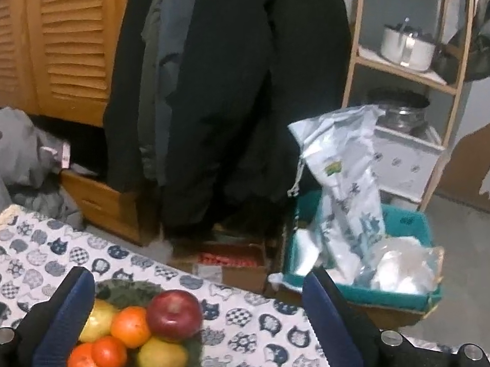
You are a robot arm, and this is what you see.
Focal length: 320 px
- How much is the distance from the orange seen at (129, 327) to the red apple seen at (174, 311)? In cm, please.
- Estimated: 7.1 centimeters.
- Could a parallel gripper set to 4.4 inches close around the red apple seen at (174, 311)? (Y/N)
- Y.
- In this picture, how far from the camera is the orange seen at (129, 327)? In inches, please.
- About 14.9 inches from the camera.
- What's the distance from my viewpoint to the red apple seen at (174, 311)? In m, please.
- Roughly 0.364 meters from the viewpoint.
